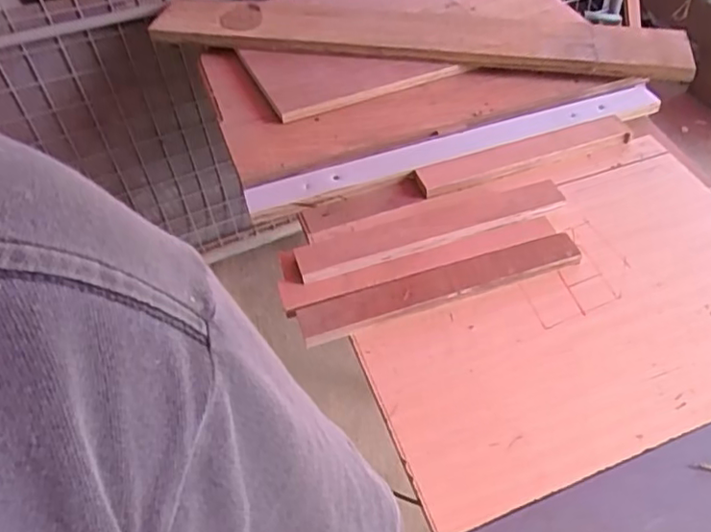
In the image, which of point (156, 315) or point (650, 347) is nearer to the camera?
point (156, 315)

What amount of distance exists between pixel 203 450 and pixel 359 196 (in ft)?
2.302

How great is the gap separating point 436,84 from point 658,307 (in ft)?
1.676

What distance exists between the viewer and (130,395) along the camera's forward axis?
0.509 feet

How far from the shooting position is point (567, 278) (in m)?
0.737

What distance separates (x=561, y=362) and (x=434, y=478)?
194 millimetres

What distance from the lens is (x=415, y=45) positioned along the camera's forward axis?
102.2cm

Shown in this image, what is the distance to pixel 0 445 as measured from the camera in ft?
0.449

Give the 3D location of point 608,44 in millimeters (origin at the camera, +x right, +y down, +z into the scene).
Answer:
(405, -355, 958)

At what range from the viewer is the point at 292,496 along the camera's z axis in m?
0.223

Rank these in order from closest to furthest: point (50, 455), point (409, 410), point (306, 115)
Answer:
point (50, 455)
point (409, 410)
point (306, 115)

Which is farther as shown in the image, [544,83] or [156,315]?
[544,83]

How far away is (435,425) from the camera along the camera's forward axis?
2.086ft

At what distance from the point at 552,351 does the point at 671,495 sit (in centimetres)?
18.9

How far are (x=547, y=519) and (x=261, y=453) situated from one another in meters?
0.447

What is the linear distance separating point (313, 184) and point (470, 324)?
0.992 ft

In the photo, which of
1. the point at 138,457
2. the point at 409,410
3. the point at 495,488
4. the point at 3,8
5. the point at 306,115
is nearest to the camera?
the point at 138,457

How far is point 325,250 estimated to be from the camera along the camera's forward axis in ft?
2.526

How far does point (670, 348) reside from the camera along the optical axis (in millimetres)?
655

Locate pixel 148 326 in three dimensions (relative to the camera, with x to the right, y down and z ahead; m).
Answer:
(-0.050, 0.015, 0.159)

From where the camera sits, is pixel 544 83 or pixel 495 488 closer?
pixel 495 488

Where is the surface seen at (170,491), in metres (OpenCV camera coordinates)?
(-0.048, 0.060, 0.171)

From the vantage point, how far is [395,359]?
689 millimetres
